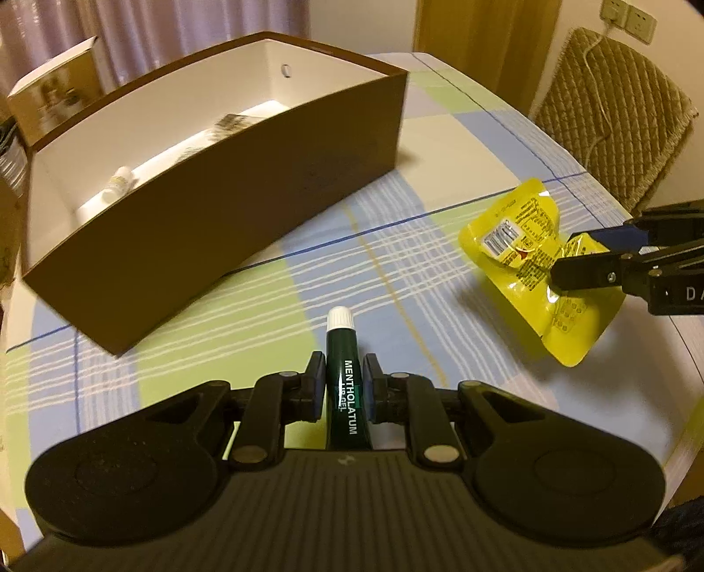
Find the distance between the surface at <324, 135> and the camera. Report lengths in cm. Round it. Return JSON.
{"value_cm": 24}

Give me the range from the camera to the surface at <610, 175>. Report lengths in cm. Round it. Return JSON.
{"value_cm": 62}

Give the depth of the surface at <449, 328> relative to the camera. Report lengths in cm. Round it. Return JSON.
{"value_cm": 24}

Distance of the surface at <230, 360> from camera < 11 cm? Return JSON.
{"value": false}

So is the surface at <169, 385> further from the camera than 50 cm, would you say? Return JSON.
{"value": false}

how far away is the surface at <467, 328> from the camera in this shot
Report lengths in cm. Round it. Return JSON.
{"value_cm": 24}

